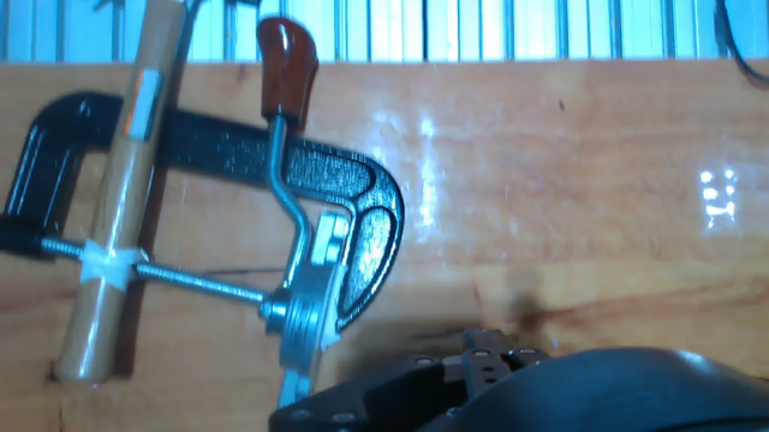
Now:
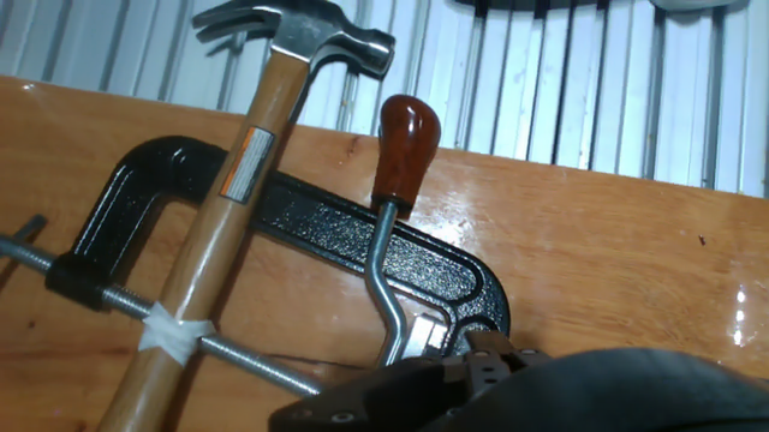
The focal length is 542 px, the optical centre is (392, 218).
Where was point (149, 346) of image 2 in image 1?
[88, 279]
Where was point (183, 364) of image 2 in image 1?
[123, 290]
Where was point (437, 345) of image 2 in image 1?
[342, 236]
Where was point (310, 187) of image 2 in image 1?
[208, 118]
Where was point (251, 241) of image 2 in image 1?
[166, 176]
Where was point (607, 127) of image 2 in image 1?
[468, 18]
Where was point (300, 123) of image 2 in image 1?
[190, 60]
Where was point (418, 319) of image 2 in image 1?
[322, 218]
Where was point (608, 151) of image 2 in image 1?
[472, 39]
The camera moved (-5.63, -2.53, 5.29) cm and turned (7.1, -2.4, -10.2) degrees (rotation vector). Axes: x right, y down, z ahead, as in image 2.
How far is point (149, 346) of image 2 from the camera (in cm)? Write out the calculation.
Same point in image 1: (88, 279)
Lens distortion: small
Corrected for the turn = (88, 279) rotated by (-7.1, 2.4, 10.2) degrees = (101, 293)
Disparity in y = 293 - 346 = -53 px
Pixels from centre = 293 - 218 = 75 px
Depth = (focal length · move down - pixels from centre · move ahead) / disparity = (542 · (-2.53) - 75 · 5.29) / (-53) = (-1371.26 - 396.75) / (-53) = -1768.01 / (-53) = 33.4 cm
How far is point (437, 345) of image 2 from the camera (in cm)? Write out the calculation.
Same point in image 1: (342, 236)
Lens distortion: small
Corrected for the turn = (342, 236) rotated by (-7.1, 2.4, 10.2) degrees = (356, 296)
Disparity in x = 356 - 437 = -81 px
Pixels from centre = 356 - 392 = -36 px
Depth = (focal length · move right - pixels from centre · move ahead) / disparity = (542 · (-5.63) - (-36) · 5.29) / (-81) = (-3051.46 - (-190.44)) / (-81) = -2861.02 / (-81) = 35.3 cm
